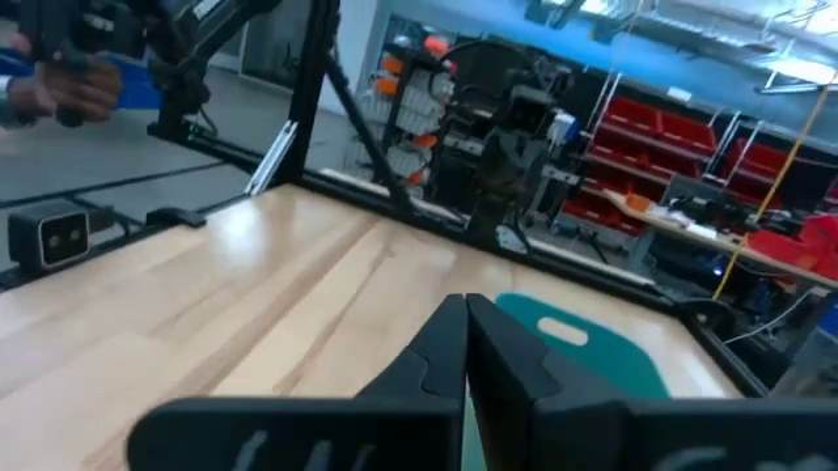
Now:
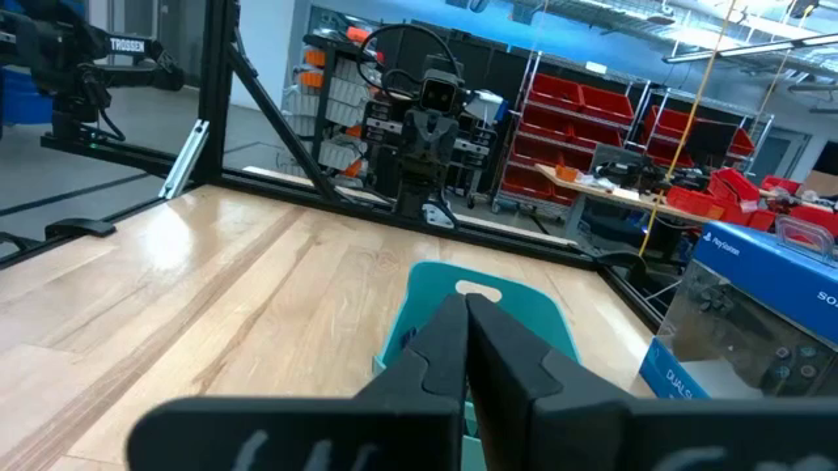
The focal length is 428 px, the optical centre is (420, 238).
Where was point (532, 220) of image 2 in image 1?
[591, 246]
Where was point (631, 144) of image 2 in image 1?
[710, 177]
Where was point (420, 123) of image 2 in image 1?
[509, 146]
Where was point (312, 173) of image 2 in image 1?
[391, 184]
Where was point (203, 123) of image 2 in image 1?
[292, 124]
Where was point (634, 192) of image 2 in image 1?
[711, 230]
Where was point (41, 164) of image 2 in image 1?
[141, 147]
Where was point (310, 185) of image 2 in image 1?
[385, 194]
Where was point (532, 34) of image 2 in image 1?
[611, 55]
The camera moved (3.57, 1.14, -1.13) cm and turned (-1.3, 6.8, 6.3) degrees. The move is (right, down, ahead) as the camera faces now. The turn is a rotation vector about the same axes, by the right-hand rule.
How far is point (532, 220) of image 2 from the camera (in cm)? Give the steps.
In image 1: (591, 246)
Lens distortion: small
Without the rotation = (591, 246) rotated by (1.3, -6.8, -6.3) degrees = (534, 221)
Disparity in x = 534 − 532 = 2 px, too small to triangulate
Depth ≈ 466.2 cm
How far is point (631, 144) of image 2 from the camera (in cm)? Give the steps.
In image 1: (710, 177)
Lens distortion: small
Without the rotation = (710, 177) rotated by (1.3, -6.8, -6.3) degrees = (634, 145)
Disparity in x = 634 − 631 = 3 px, too small to triangulate
Depth ≈ 403.5 cm
